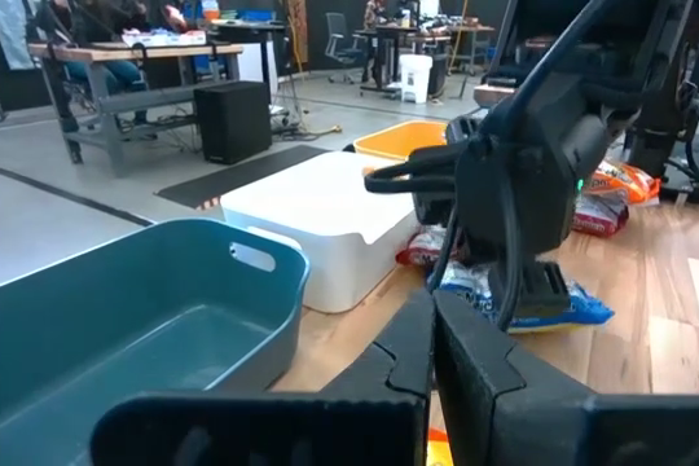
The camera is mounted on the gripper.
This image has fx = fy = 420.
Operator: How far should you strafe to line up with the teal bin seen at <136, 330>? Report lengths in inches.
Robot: 8.3 inches left
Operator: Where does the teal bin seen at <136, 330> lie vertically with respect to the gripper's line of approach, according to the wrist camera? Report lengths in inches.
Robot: 4.7 inches down
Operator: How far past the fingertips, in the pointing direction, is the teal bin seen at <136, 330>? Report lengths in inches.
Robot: ~6.9 inches
